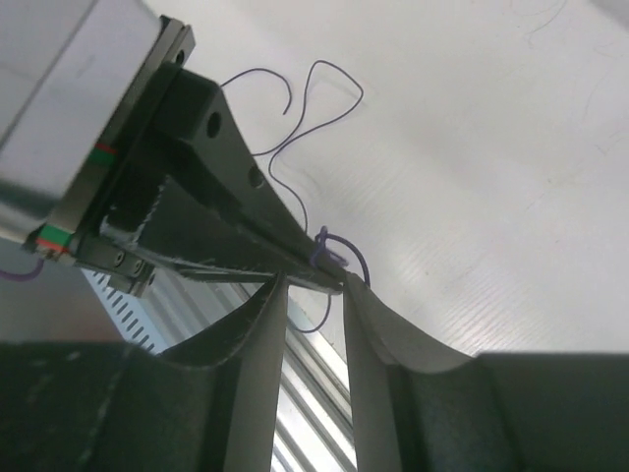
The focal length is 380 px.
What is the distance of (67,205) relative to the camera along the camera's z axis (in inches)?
3.65

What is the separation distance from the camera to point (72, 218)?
9.2cm

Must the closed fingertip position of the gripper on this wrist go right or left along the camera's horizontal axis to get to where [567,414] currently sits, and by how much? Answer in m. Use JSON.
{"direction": "right", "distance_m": 0.021}

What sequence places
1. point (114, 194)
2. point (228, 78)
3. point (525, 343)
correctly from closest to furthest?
1. point (114, 194)
2. point (525, 343)
3. point (228, 78)

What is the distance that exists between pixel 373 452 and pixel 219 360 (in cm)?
3.6

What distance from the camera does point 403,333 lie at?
0.087 m

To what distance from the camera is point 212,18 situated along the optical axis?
0.426 metres

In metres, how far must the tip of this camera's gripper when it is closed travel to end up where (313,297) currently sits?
0.199

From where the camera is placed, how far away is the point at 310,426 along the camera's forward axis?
0.330 metres

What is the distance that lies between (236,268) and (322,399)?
225 mm

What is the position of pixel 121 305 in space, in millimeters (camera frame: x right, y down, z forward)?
(-205, 68, 402)

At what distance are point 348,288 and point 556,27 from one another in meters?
0.335

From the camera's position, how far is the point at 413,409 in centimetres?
5.1

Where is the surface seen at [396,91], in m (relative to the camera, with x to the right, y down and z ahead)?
(0.074, -0.137, 0.351)

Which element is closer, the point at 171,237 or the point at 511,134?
the point at 171,237

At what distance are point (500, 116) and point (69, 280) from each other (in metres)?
0.470

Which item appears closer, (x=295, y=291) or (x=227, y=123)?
(x=227, y=123)

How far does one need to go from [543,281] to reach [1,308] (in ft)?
1.879

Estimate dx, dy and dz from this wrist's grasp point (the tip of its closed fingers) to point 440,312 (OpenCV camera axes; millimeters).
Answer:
(104, 41, 164)

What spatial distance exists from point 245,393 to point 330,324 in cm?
27.9

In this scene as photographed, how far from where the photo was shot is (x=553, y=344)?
0.288 m

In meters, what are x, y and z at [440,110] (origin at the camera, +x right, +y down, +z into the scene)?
(0.110, -0.115, 0.337)

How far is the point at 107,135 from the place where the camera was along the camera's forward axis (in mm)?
97

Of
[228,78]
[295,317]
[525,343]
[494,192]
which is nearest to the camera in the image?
[525,343]

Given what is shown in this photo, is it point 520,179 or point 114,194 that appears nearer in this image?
point 114,194

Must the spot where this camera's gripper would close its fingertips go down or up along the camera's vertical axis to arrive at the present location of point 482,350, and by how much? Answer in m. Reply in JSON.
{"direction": "down", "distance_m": 0.069}

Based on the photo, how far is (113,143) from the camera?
9.7cm
